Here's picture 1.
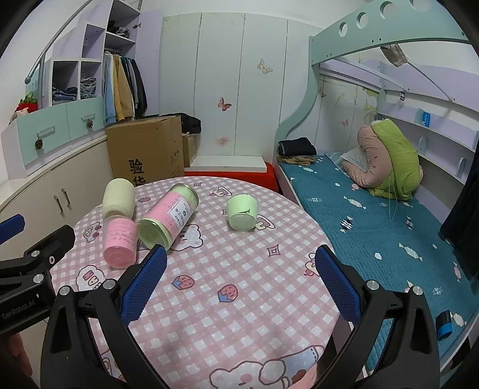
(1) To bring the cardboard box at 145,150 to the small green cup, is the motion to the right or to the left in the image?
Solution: Right.
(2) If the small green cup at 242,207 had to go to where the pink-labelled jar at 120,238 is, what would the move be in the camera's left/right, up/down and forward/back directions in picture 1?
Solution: Left by 7.2 in, down by 1.7 in and back by 3.6 in.
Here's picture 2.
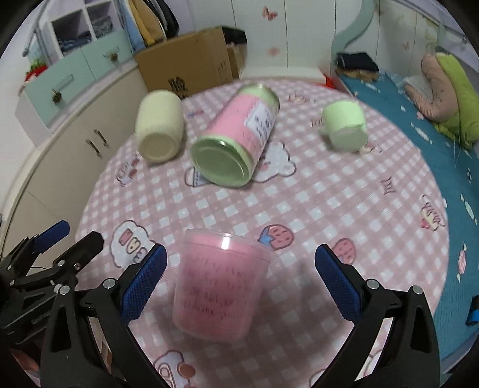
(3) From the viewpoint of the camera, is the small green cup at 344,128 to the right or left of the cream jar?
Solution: Right.
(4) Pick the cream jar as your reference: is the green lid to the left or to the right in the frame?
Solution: Right.
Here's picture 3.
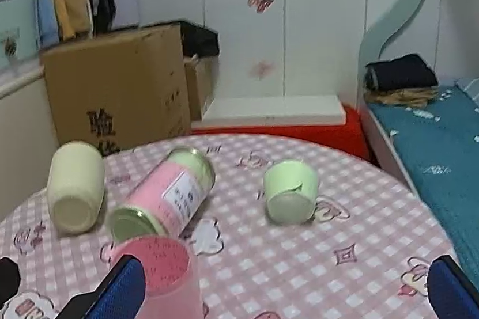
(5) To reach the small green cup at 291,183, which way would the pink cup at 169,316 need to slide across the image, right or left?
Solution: Right.
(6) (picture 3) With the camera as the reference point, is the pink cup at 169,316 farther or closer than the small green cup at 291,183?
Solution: Closer.
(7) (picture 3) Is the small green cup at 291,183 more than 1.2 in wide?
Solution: Yes.
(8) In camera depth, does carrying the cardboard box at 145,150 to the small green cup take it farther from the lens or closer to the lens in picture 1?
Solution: Closer.
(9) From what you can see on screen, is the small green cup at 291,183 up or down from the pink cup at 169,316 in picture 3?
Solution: Up.
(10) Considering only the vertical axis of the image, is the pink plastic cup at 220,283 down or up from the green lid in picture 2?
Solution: Down.
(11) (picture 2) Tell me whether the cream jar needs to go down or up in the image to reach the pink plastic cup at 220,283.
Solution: Down.
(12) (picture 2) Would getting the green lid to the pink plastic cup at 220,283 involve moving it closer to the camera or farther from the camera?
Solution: Closer.
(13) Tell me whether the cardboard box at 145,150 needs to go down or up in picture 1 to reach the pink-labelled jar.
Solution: Down.
